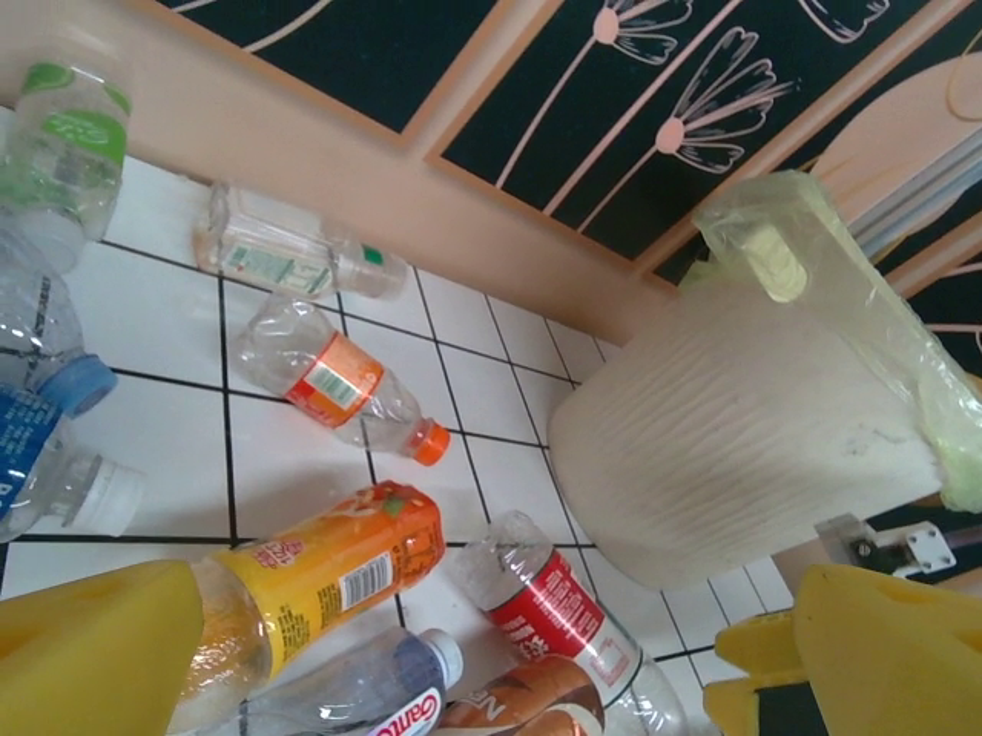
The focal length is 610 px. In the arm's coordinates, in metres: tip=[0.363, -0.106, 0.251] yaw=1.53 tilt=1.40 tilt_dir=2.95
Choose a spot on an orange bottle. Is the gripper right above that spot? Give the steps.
Orange bottle: pixel (278, 591)
Spot straight below the gripper: below the image
Gap right in the image ≈ 0.027 m
Gap up in the image ≈ 0.091 m
Image right, in the arm's axes = (cos(yaw), sin(yaw)) = (cos(1.53), sin(1.53)) = (0.041, 0.999)
Image up, in the arm's axes = (-sin(yaw), cos(yaw)) = (-0.999, 0.041)
Move = gap right × image right + gap up × image up = 0.027 × (0.041, 0.999) + 0.091 × (-0.999, 0.041) = (-0.090, 0.031) m
Goal = tip + move = (0.363, -0.106) + (-0.090, 0.031) = (0.273, -0.075) m
Distance to move = √((-0.090)² + 0.031²) = 0.095 m
Lined up (within 0.02 m)? 0.095 ≥ 0.02, so no
